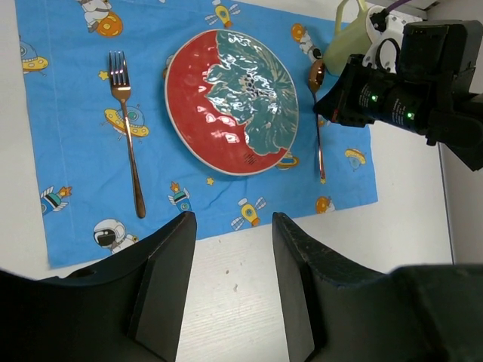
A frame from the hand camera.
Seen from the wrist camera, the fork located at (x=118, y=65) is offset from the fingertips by 6 in left.
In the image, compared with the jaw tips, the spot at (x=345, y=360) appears lower.
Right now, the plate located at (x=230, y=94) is 13 in from the gripper tips.
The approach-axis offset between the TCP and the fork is 11 in.
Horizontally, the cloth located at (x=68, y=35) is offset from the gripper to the left.
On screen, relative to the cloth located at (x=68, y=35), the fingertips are lower.
